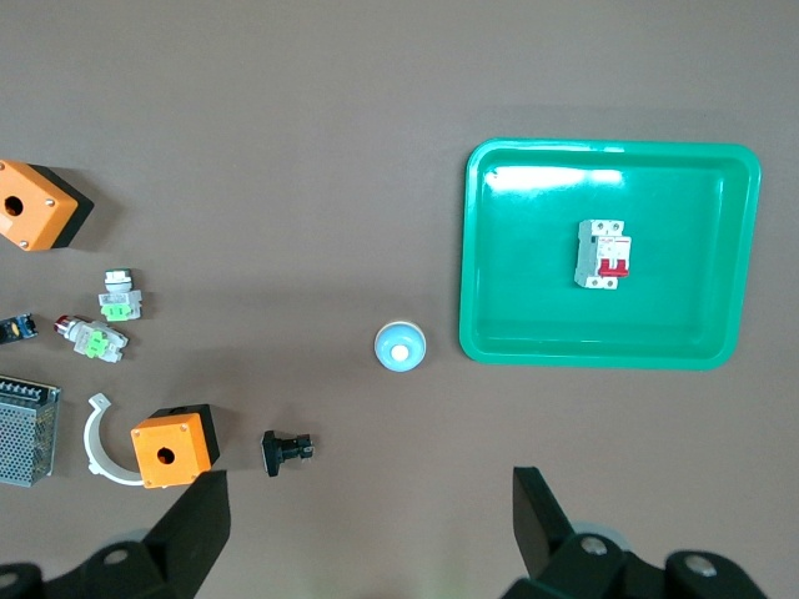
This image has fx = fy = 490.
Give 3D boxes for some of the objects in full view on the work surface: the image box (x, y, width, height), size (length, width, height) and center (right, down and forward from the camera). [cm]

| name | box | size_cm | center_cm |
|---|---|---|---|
| white and green connector | [99, 268, 43, 54] | [6.1, 4.0, 3.1] | [-34.4, -0.7, 60.0] |
| black plastic part | [262, 431, 51, 46] | [5.7, 4.9, 3.6] | [-14.3, 19.4, 62.4] |

